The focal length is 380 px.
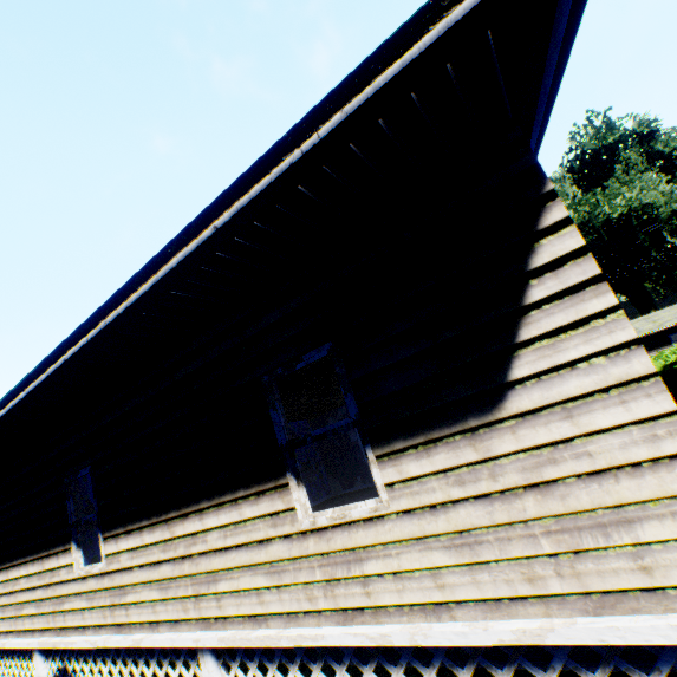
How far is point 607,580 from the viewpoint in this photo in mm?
2431

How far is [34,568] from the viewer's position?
6808mm

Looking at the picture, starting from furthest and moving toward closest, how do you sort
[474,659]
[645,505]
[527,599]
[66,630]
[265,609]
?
[66,630]
[265,609]
[474,659]
[527,599]
[645,505]

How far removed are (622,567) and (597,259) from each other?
63.6m

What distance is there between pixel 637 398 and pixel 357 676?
14.4 ft

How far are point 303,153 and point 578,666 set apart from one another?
3.88 metres

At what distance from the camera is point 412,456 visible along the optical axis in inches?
125

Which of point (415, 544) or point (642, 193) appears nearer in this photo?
point (415, 544)

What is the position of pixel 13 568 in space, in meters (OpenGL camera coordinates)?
(-6.62, -4.70, -7.32)

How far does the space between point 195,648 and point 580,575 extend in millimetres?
4528

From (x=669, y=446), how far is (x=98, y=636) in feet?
24.6

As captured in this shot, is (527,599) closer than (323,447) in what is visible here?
Yes

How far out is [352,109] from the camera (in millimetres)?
2273

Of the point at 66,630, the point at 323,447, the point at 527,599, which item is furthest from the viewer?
the point at 323,447

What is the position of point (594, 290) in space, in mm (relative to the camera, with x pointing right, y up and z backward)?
(1715, 318, -2612)

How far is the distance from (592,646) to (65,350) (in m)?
5.23

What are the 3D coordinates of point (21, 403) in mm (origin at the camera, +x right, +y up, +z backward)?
(-4126, -854, -4752)

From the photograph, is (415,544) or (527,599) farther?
(415,544)

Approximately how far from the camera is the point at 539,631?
8.22ft

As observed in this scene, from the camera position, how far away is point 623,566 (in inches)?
94.5

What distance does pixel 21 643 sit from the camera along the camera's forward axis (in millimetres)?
6647

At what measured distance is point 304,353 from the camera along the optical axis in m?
3.85

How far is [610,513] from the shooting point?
2457 mm
